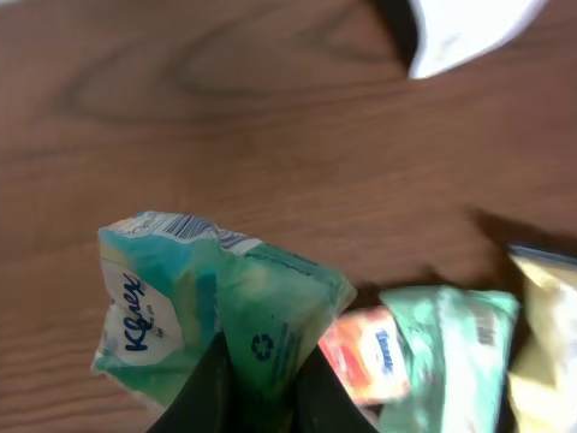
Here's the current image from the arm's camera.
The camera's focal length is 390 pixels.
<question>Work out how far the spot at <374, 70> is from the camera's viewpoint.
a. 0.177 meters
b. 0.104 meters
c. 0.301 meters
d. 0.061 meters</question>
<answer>c</answer>
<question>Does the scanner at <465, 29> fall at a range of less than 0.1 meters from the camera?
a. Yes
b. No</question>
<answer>b</answer>
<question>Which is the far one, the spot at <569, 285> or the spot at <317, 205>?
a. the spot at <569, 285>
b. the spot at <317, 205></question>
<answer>b</answer>
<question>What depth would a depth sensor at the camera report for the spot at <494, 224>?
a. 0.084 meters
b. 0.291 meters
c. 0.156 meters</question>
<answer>b</answer>
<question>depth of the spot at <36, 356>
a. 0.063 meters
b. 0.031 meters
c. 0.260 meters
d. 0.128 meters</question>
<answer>c</answer>
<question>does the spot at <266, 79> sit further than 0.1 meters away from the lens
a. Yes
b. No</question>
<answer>a</answer>
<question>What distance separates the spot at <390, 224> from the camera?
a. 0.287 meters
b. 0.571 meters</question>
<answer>a</answer>
